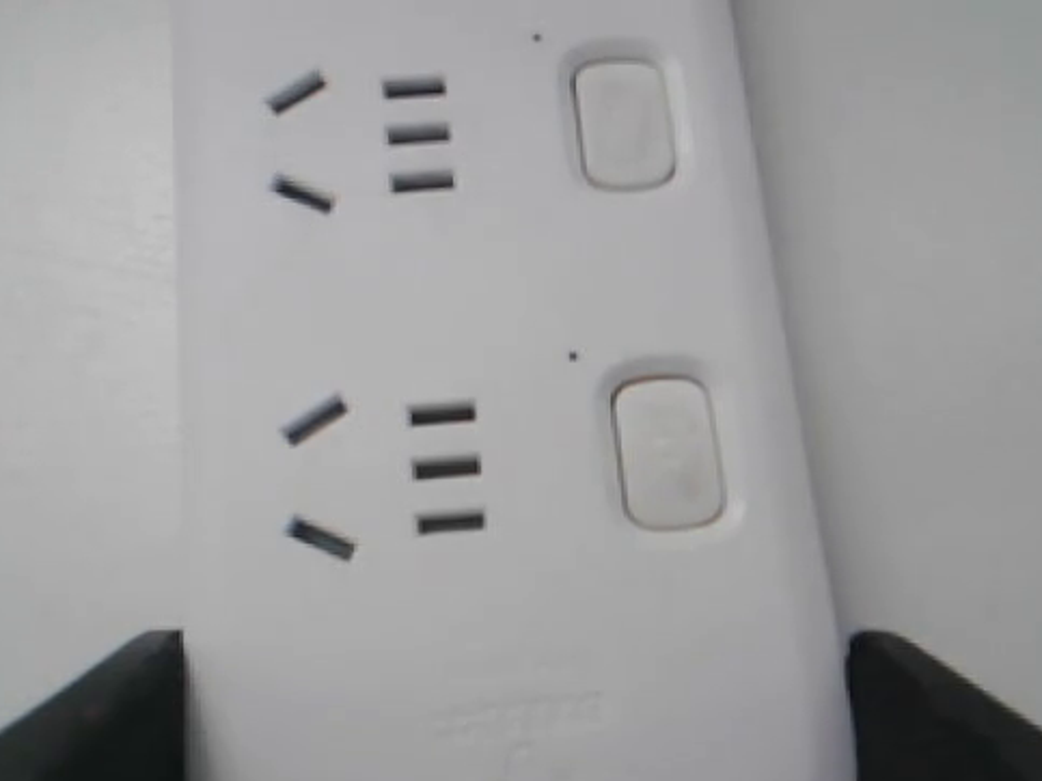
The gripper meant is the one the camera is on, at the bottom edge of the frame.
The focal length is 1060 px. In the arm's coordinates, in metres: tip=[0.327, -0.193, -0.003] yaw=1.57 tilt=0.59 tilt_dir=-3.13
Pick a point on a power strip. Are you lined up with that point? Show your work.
Power strip: pixel (508, 542)
Going straight down, the gripper lands at: (528, 753)
Error right in the image ≈ -0.003 m
Error up in the image ≈ 0.022 m
Image right, in the arm's axes = (cos(yaw), sin(yaw)) = (cos(1.57), sin(1.57)) = (0.001, 1.000)
Image up, in the arm's axes = (-sin(yaw), cos(yaw)) = (-1.000, 0.001)
Move = error right × image right + error up × image up = -0.003 × (0.001, 1.000) + 0.022 × (-1.000, 0.001) = (-0.022, -0.003) m
Goal = tip + move = (0.327, -0.193) + (-0.022, -0.003) = (0.305, -0.196) m
Length of the move = √((-0.022)² + (-0.003)²) = 0.022 m
Lined up (within 0.02 m)? 0.022 ≥ 0.02, so no
